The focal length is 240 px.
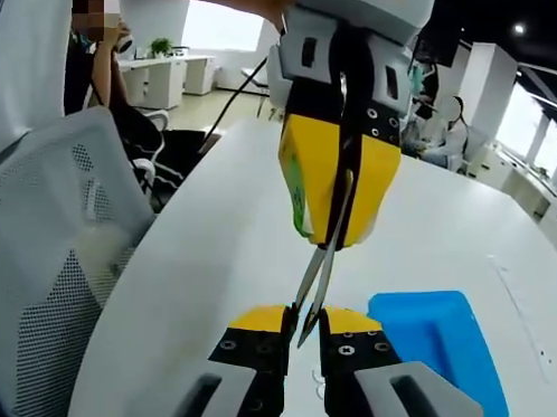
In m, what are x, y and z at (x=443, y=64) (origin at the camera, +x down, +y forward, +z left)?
(-1.053, 1.161, -1.158)

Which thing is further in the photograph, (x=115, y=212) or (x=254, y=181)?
(x=254, y=181)

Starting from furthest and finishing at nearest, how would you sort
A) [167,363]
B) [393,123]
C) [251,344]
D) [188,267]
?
[188,267] > [167,363] > [393,123] > [251,344]

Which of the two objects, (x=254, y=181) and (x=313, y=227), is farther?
(x=254, y=181)

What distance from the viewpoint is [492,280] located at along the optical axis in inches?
10.63

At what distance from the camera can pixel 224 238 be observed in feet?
0.92

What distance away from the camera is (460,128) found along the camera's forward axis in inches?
66.53

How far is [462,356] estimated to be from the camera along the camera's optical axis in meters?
0.15

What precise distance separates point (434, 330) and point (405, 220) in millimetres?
217

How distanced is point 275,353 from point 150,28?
5.37 meters

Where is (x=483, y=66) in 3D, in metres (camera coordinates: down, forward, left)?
(-2.353, 2.221, -3.276)

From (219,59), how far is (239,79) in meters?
0.59

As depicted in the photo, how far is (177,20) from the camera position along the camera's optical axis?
125.18 inches

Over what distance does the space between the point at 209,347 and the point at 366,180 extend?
0.595ft

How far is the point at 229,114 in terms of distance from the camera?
119.62 inches

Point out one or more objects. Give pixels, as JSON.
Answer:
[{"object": "silver tweezers", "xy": [324, 261]}]

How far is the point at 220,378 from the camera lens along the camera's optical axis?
52mm

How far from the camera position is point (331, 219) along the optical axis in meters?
0.09
